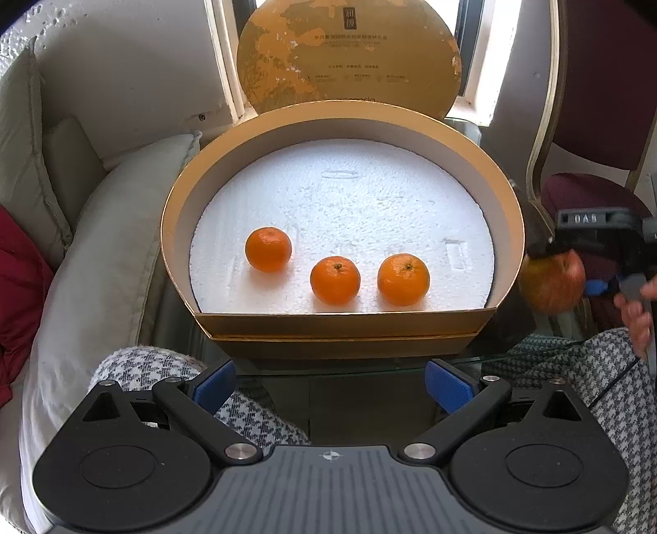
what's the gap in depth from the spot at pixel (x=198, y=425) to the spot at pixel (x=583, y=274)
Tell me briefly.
Estimated 15.4 centimetres.

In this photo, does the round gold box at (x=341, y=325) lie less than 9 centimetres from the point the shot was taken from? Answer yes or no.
No

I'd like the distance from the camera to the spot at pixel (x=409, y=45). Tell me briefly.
The depth is 36.2 centimetres.

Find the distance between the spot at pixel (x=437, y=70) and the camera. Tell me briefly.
Maybe 38.1 centimetres.

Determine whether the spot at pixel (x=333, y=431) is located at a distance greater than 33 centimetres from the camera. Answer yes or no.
Yes

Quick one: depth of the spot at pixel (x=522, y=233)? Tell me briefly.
24.1 centimetres, roughly.

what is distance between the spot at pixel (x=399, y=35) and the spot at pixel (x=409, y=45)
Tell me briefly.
Estimated: 2.3 centimetres.

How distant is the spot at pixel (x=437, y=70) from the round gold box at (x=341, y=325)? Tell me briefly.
That's roughly 44.1 centimetres.

